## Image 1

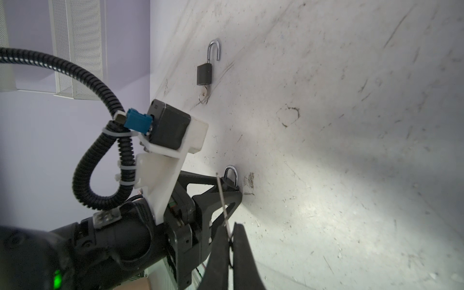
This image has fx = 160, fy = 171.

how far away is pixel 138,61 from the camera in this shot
569 millimeters or so.

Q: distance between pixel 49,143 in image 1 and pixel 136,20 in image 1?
Close to 445 millimeters.

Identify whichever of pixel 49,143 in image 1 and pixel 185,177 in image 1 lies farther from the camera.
Pixel 49,143 in image 1 lies farther out.

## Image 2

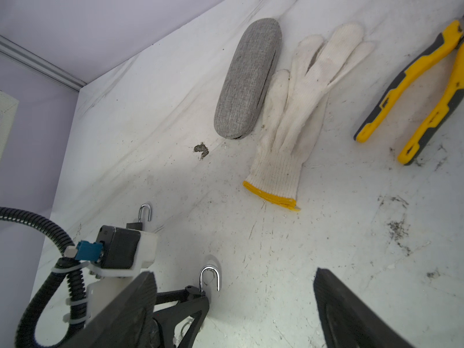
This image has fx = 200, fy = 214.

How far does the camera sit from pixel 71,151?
It's 562 millimeters away.

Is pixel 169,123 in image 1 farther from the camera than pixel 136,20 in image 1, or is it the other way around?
Probably pixel 136,20 in image 1.

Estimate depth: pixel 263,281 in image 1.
Close to 190 millimeters.

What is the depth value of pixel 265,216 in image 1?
Close to 184 millimeters.

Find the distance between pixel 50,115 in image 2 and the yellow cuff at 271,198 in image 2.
Around 725 millimeters.

